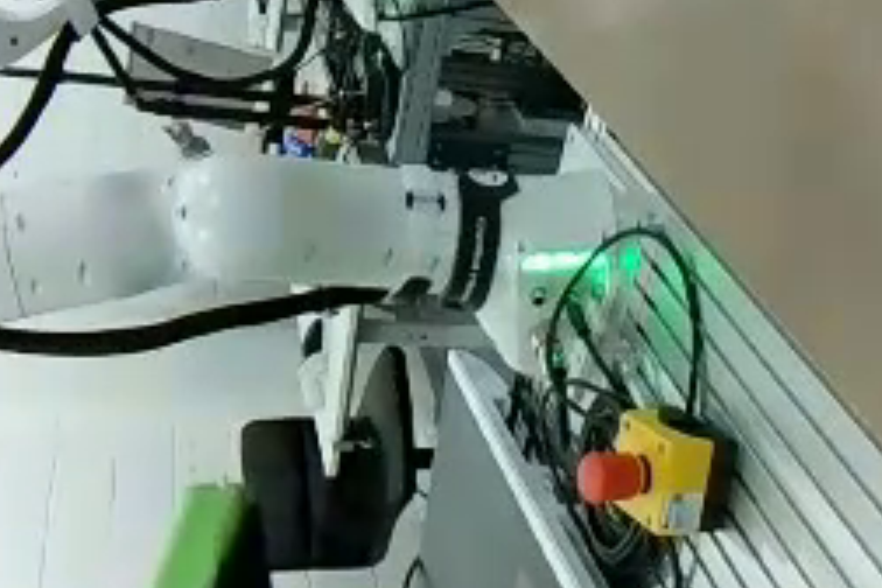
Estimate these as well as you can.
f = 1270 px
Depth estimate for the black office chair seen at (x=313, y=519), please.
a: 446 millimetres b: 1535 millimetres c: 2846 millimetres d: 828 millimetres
c: 2846 millimetres
